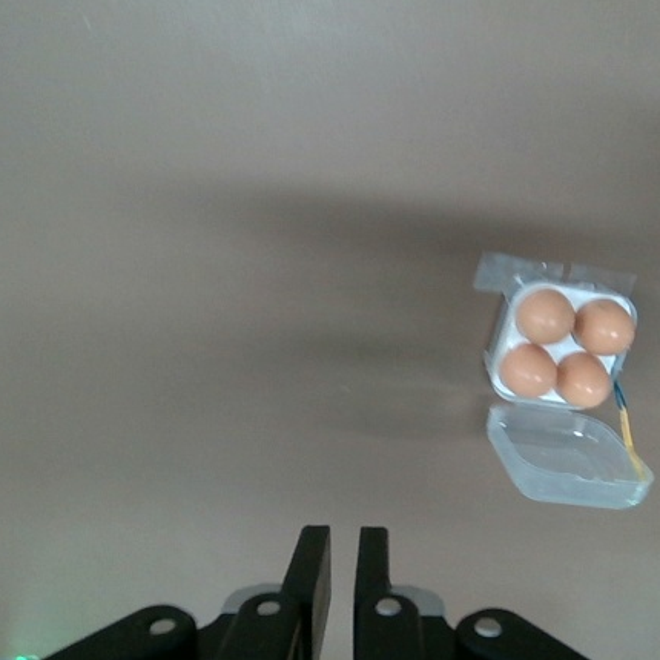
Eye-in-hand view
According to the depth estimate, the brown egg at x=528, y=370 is 0.453 m from the camera.
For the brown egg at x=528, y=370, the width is 0.040 m.
